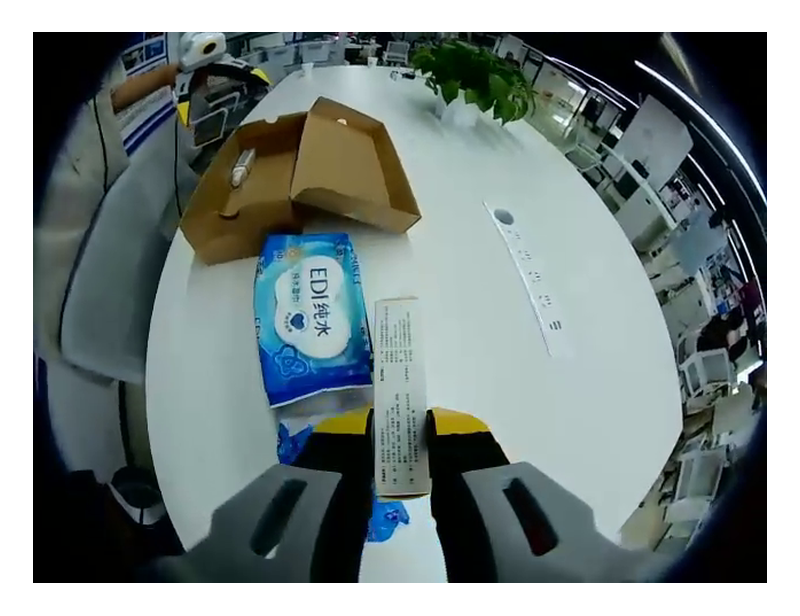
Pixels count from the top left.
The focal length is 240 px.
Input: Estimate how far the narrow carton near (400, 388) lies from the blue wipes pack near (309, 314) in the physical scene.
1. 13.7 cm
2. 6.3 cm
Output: 1. 13.7 cm
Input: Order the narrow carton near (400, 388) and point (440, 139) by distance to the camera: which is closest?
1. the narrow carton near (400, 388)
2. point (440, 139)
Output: 1. the narrow carton near (400, 388)
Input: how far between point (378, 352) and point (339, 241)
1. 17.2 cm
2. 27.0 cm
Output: 1. 17.2 cm
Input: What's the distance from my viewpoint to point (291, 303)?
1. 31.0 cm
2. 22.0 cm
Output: 2. 22.0 cm
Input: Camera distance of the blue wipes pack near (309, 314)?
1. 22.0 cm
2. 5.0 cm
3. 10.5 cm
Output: 1. 22.0 cm
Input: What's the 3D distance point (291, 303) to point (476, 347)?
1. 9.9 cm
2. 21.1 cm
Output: 2. 21.1 cm
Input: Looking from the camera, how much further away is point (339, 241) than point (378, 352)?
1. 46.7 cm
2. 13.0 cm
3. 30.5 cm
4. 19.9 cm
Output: 2. 13.0 cm
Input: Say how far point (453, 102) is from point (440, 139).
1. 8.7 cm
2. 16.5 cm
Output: 2. 16.5 cm
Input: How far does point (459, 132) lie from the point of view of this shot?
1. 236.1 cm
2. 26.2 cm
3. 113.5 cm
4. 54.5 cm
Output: 4. 54.5 cm
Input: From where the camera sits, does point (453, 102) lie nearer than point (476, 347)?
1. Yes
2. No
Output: 2. No
